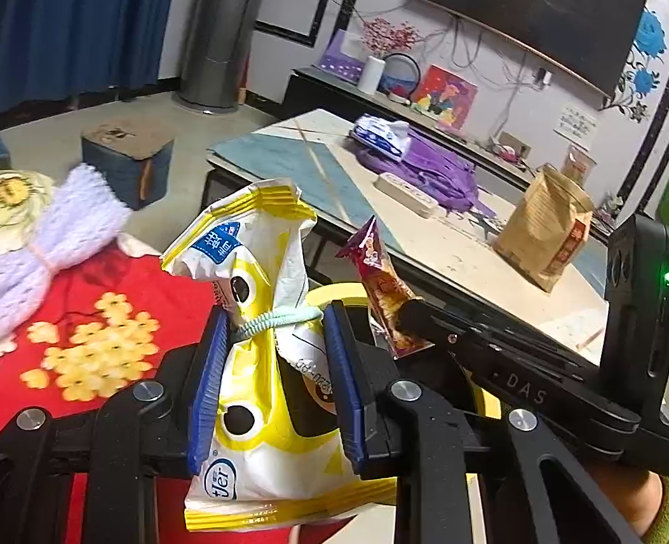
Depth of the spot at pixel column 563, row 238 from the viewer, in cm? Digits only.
77.0
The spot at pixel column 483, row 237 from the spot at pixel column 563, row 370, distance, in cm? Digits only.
84.9
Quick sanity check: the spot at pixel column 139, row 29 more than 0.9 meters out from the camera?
Yes.
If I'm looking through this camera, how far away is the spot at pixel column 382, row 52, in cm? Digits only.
178.2
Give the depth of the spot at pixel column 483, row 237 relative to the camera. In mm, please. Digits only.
954
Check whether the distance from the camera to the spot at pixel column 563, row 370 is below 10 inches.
Yes.
